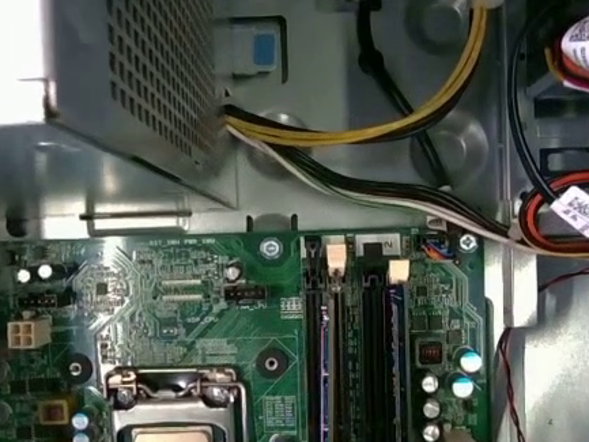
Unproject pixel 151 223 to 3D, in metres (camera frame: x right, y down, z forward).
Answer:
(-0.054, 0.001, 0.206)

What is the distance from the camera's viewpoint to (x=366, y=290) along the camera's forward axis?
190 mm

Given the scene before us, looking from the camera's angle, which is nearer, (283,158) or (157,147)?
(157,147)

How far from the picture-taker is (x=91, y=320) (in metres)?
0.202

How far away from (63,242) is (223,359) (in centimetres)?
7.5

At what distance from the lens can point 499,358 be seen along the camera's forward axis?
0.205 m

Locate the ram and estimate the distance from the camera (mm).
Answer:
(324, 370), 188 mm

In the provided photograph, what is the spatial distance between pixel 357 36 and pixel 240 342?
12.6 centimetres

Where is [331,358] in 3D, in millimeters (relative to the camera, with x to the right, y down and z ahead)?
(13, 49, 189)

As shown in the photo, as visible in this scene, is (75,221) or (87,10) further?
(75,221)

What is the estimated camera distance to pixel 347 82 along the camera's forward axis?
0.214 meters

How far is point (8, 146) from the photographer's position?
0.073 metres

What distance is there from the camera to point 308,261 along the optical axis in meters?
0.197

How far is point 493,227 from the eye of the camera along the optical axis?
18.8 cm

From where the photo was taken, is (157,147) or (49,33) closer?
(49,33)

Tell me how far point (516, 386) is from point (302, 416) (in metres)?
0.085

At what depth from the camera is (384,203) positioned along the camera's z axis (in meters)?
0.201

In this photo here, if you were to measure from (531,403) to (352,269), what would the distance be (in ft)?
0.302
